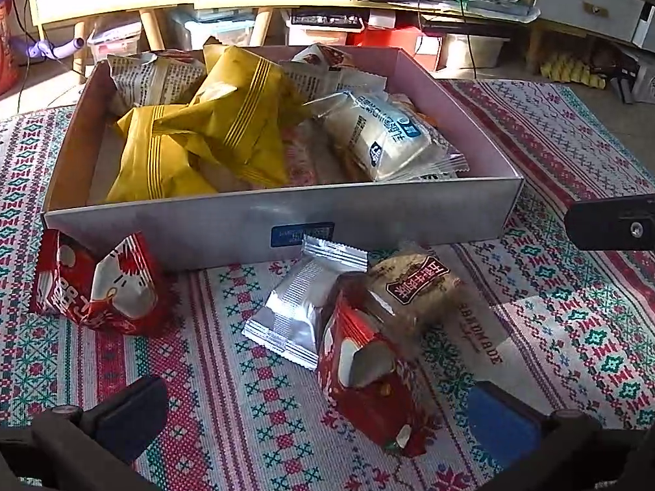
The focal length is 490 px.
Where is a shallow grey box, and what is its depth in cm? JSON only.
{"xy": [379, 211], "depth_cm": 24.0}
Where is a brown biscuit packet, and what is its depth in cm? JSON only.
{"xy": [418, 288], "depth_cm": 21.6}
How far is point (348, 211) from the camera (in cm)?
23.4
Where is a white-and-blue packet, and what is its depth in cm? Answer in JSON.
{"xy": [379, 139], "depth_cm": 25.7}
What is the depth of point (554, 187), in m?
0.33
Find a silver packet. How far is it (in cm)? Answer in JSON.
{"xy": [301, 308], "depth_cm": 20.3}
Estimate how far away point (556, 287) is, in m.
0.26
